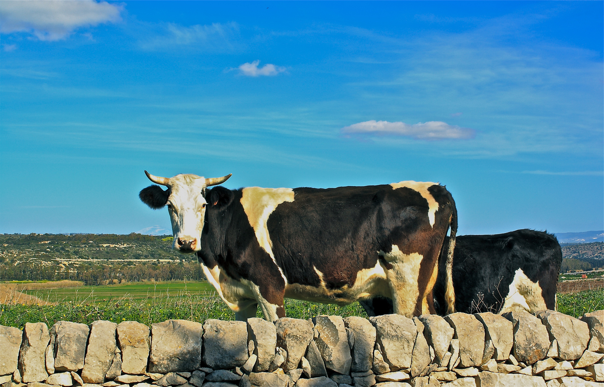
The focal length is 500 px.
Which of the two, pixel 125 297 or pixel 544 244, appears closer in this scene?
pixel 544 244

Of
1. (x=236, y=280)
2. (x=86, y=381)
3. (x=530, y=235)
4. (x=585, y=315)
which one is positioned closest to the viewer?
(x=86, y=381)

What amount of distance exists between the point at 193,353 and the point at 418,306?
3.76 meters

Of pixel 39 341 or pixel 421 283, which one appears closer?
pixel 39 341

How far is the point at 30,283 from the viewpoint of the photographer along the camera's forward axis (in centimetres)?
2056

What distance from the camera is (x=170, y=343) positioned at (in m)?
5.63

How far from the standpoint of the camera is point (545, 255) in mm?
9133

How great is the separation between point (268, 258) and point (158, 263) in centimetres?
2464

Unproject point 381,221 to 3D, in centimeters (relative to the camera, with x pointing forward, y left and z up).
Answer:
(788, -125, -44)

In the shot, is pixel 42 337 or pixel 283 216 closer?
pixel 42 337

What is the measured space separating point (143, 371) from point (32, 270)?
2435cm

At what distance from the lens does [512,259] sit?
9.27m

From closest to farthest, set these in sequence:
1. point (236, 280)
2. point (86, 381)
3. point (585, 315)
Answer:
point (86, 381)
point (585, 315)
point (236, 280)

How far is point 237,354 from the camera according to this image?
5.64 meters

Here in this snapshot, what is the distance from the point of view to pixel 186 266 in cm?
2988

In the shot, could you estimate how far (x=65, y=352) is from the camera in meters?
5.43

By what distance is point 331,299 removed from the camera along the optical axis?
26.3ft

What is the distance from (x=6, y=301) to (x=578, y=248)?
73.7 m

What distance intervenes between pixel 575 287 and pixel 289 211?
17538mm

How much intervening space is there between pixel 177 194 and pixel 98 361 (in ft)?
9.97

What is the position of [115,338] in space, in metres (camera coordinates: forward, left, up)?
(5.62, 2.10, -1.63)

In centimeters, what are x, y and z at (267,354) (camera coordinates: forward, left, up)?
(565, 39, -182)

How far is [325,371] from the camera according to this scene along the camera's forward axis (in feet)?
19.0
